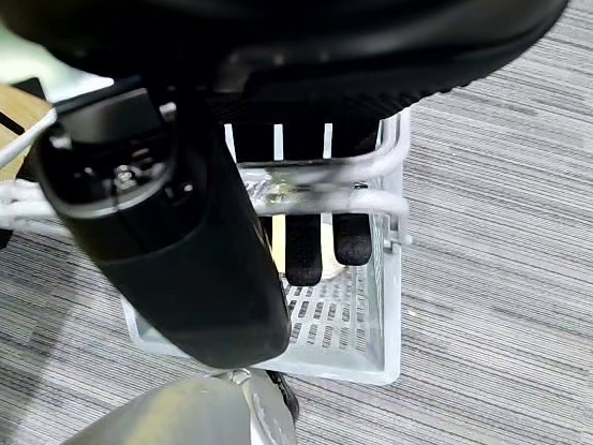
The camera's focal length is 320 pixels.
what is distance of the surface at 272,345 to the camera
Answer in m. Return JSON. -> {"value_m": 0.098}
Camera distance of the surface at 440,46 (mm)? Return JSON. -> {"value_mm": 49}
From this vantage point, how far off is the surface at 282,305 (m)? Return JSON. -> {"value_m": 0.095}
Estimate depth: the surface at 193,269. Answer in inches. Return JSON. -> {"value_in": 2.5}
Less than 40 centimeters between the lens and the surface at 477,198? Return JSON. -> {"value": false}
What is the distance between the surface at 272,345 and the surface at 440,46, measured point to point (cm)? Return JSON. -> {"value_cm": 8.5}
